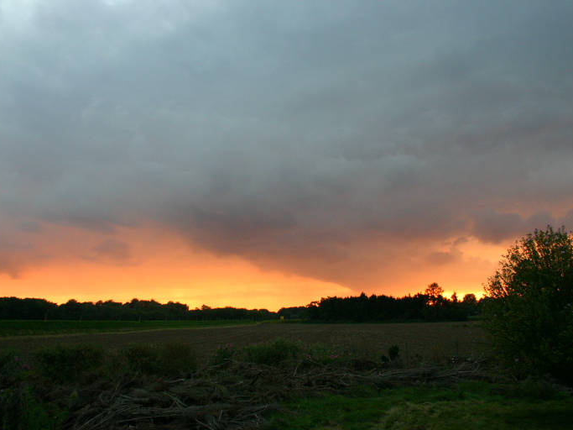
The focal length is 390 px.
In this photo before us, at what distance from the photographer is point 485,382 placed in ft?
56.3

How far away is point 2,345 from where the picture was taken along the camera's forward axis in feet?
151

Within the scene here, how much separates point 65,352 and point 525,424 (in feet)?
57.6

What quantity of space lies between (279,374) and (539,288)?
1065cm

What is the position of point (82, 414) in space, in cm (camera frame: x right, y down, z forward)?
(-577, 565, 1117)

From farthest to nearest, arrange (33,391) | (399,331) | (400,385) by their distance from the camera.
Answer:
(399,331)
(400,385)
(33,391)

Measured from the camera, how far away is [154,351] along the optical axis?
18127mm

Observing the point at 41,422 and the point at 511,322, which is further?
the point at 511,322

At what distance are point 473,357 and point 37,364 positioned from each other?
2177cm

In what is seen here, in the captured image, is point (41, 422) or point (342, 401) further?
point (342, 401)

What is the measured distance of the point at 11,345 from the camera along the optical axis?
147 ft

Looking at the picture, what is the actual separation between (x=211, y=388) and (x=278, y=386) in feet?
8.57

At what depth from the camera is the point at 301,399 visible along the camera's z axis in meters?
14.5

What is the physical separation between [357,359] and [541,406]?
899 centimetres

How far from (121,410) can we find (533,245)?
523 inches

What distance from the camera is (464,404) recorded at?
1326 centimetres

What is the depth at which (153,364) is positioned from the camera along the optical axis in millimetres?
17481

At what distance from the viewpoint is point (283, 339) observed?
2067 cm

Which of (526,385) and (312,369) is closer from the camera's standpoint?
(526,385)

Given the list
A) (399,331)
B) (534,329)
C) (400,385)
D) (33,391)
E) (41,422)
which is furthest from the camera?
(399,331)

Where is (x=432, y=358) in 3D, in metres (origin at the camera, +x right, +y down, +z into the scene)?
(8.24, 8.07, 21.68)

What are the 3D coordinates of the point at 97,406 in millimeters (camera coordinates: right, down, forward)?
(-5695, 5771, 11904)

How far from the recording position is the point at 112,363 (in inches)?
675
